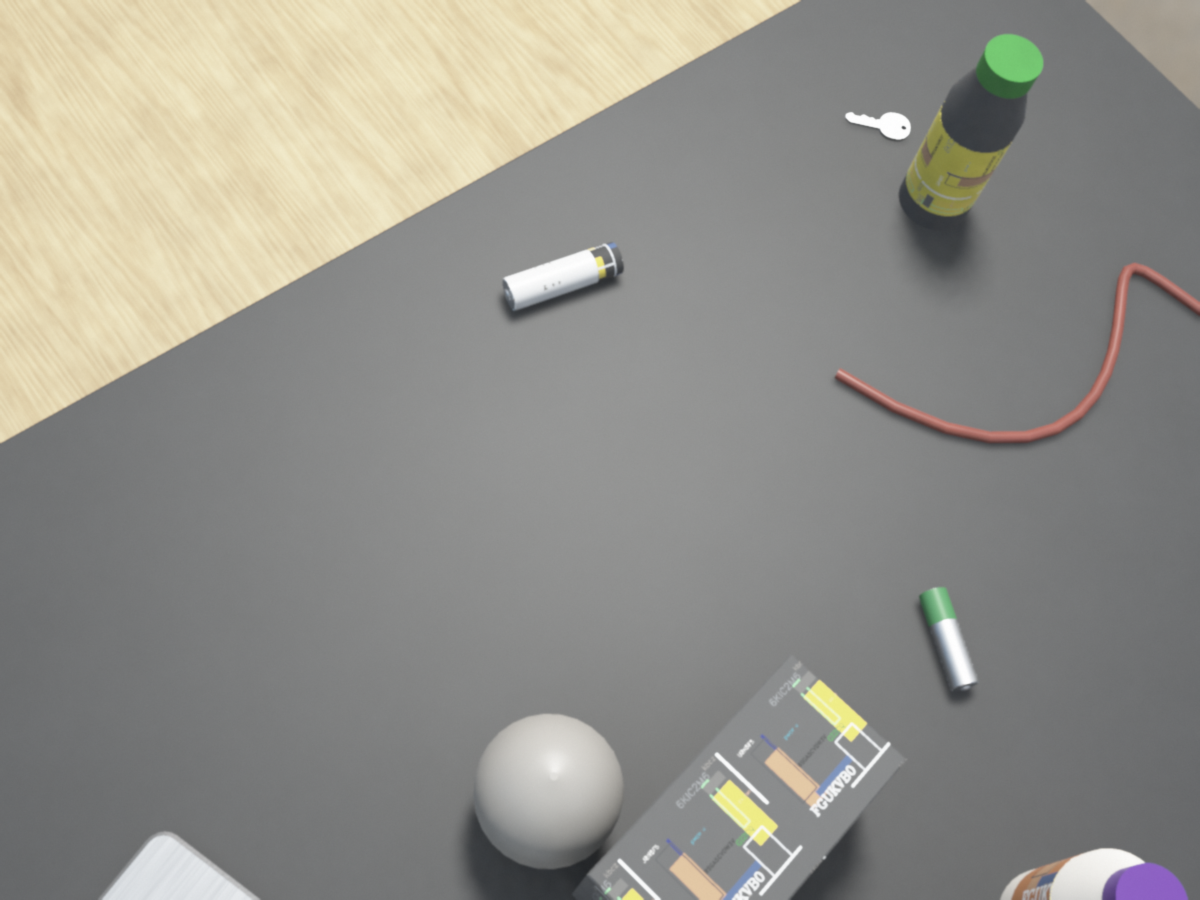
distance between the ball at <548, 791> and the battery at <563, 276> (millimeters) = 286
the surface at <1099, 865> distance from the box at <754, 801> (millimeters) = 146
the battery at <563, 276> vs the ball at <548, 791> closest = ball
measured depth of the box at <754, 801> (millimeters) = 566
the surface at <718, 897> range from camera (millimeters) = 549
